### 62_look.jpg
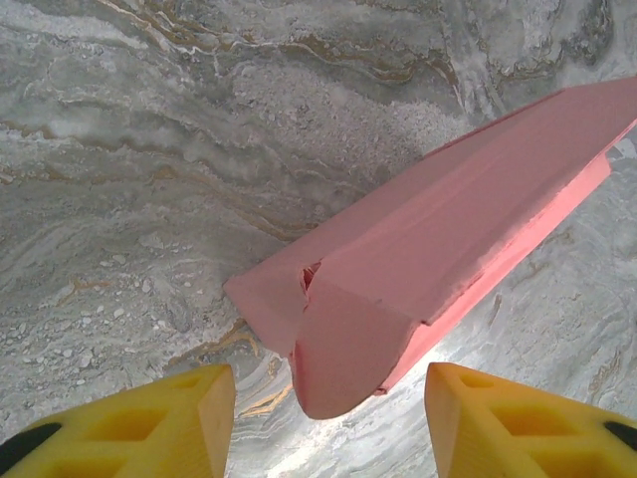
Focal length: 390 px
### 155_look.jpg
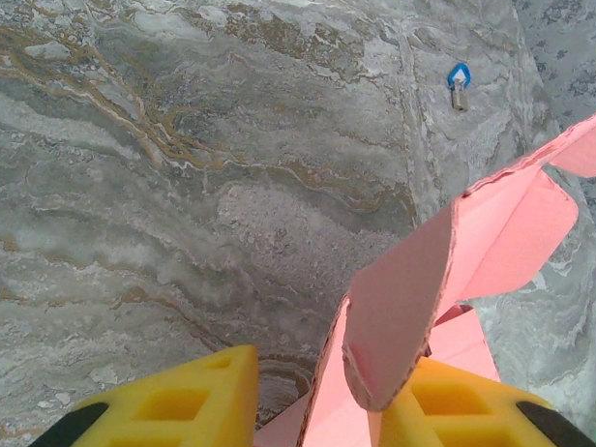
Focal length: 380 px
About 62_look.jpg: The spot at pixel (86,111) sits 17.8 cm from the camera.
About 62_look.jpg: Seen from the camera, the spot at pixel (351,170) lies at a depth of 23.5 cm.
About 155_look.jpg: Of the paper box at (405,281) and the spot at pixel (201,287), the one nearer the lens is the paper box at (405,281).
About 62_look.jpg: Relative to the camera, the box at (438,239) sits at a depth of 9.7 cm.
